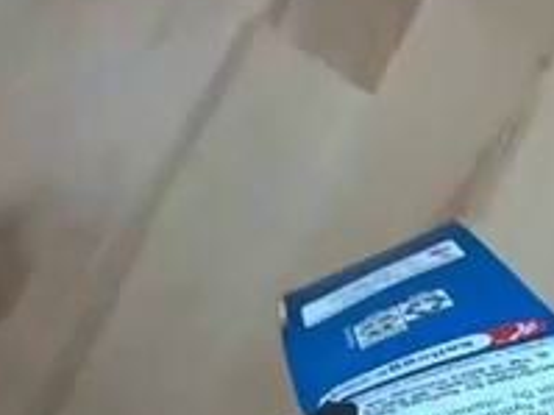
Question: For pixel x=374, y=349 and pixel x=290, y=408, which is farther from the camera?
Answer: pixel x=290, y=408

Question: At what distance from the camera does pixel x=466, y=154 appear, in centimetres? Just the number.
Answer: 29

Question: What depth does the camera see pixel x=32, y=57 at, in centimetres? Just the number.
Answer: 26

